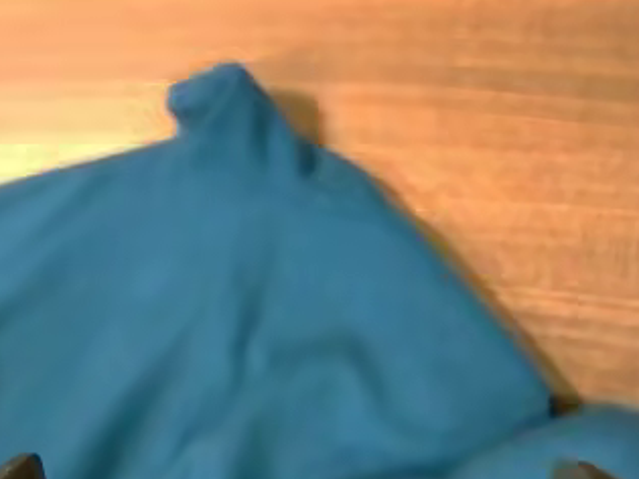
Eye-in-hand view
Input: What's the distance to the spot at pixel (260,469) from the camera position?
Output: 32.0 cm.
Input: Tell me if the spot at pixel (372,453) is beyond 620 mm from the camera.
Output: Nope.
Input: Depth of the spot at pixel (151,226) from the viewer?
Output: 38.4 cm.
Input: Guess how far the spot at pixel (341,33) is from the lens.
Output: 39.0 cm.
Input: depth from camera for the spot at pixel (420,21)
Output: 37.7 cm.
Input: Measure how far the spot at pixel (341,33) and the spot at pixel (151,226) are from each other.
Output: 15.9 cm.
